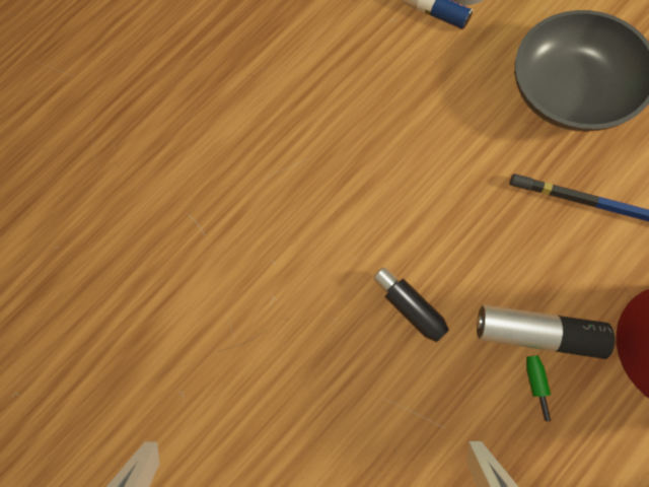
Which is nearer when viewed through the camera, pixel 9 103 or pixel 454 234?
pixel 454 234

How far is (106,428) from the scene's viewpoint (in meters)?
0.280

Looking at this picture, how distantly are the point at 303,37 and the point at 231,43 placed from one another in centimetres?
5.6

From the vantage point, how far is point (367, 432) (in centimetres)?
26.6

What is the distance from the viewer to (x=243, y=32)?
13.62 inches

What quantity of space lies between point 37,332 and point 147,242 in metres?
0.093

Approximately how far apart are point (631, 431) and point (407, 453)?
12.7cm

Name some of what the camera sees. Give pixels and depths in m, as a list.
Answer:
- pencil (579, 197): 0.282 m
- battery (546, 332): 0.251 m
- bowl (583, 70): 0.308 m
- plug (412, 305): 0.266 m

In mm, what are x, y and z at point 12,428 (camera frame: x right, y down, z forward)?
(-199, 118, 285)

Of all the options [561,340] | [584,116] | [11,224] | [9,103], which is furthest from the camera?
[9,103]

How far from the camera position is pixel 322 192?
0.307m

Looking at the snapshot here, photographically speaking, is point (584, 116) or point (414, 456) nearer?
point (414, 456)

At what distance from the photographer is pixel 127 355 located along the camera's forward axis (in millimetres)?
290

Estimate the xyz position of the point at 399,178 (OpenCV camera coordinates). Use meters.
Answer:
(0.051, -0.045, 0.304)

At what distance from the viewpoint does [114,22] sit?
36.0cm

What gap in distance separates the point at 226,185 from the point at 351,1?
0.568ft

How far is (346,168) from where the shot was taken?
0.310 metres

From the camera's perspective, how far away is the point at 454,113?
12.32 inches
